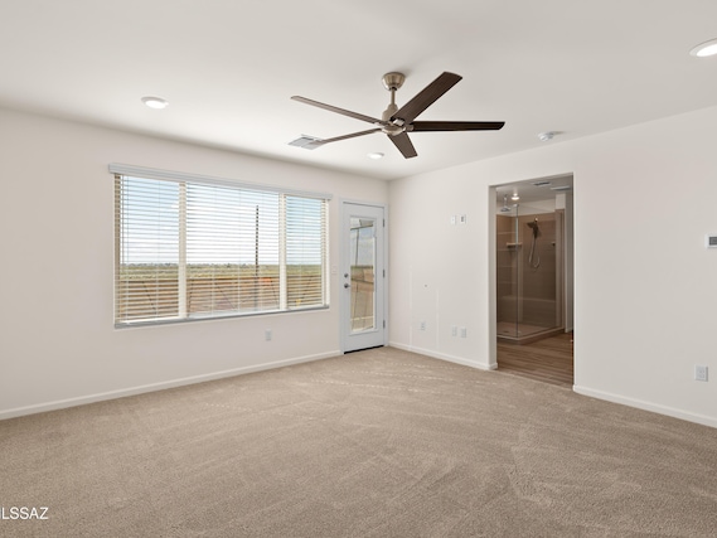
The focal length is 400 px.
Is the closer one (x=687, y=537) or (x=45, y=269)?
(x=687, y=537)

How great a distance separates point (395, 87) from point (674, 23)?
4.83 ft

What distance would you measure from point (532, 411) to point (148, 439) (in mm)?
3061

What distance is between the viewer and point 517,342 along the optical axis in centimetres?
640

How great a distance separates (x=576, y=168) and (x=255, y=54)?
323 cm

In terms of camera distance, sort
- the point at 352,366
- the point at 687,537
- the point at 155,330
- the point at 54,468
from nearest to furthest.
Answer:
1. the point at 687,537
2. the point at 54,468
3. the point at 155,330
4. the point at 352,366

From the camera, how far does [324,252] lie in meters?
5.25

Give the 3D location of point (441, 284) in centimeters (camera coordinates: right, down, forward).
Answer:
(108, 20, 526)

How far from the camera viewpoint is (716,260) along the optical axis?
323 centimetres

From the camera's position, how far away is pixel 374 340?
5805mm

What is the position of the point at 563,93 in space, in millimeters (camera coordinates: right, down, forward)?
(1486, -1272, 2960)

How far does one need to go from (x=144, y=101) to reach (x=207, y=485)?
2.73m

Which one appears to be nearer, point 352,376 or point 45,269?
point 45,269

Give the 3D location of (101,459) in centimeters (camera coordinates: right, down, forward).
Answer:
(-167, 123, 250)

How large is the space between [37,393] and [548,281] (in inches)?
293

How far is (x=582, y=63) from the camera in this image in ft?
8.26

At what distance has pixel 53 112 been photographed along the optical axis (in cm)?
317

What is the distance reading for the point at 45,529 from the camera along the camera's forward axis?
183cm

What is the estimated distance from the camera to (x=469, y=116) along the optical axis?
339 cm

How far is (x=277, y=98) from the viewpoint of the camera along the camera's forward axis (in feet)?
9.73

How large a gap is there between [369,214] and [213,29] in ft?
12.5

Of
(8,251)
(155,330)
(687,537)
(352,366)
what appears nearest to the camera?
(687,537)

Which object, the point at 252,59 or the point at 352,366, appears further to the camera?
the point at 352,366
